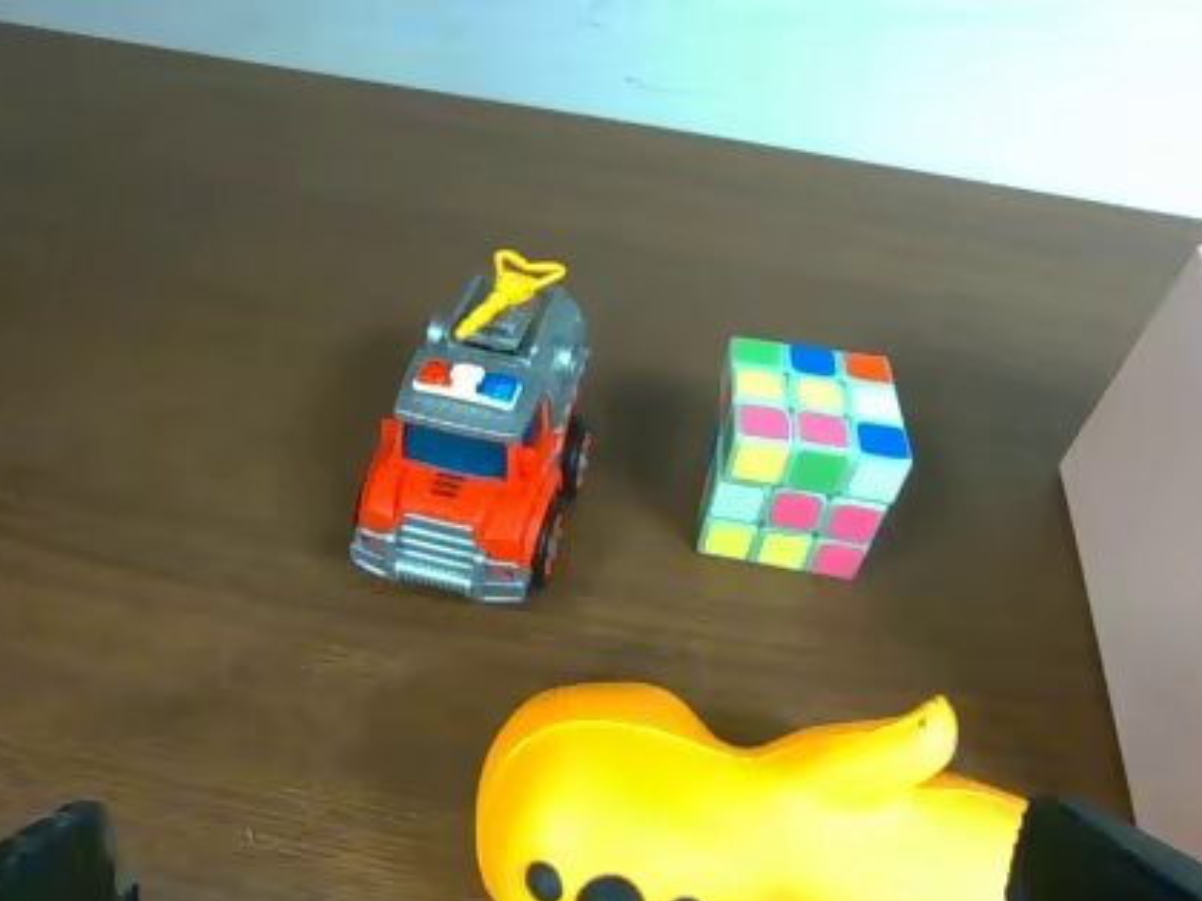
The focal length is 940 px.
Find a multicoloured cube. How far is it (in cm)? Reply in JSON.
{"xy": [810, 457], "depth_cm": 29.1}
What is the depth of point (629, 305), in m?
0.436
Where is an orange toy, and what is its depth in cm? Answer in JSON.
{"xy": [778, 873], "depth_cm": 18.7}
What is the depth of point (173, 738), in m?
0.257
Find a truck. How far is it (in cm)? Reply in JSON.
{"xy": [477, 472], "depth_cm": 27.5}
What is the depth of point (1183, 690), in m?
0.260
